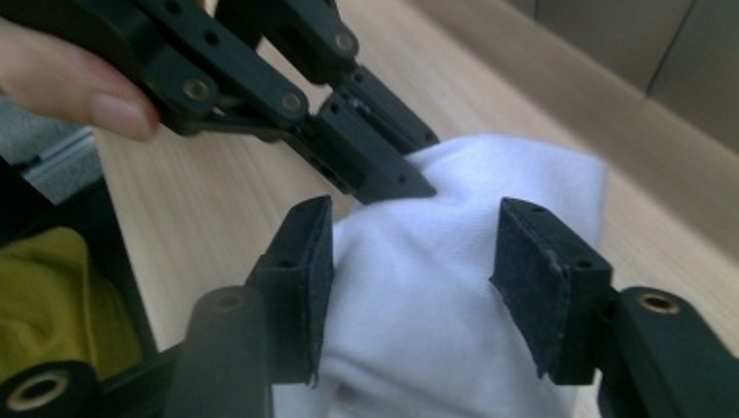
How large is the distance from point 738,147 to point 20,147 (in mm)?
1610

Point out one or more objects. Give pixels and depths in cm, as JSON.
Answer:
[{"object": "cloth", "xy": [433, 320], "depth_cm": 8.7}]

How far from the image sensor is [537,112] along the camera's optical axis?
0.165m

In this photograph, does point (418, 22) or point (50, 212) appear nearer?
point (418, 22)

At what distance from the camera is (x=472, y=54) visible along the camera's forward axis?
0.185 m

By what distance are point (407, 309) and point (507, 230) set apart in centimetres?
2.7

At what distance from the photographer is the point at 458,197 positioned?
9.9 cm

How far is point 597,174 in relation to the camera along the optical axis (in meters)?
0.108

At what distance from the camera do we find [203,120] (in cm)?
9.9

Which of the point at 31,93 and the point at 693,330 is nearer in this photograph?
the point at 693,330

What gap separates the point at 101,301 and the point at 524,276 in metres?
0.236

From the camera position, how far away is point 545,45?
178 mm

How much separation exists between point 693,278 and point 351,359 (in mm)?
112

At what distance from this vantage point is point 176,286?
165 millimetres

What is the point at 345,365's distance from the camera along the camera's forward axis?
8.4 centimetres

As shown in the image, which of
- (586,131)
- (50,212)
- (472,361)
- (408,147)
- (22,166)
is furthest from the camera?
(22,166)

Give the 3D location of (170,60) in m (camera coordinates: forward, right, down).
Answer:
(0.093, -0.044, -0.033)

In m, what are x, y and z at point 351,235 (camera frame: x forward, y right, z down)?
(0.097, -0.004, 0.006)
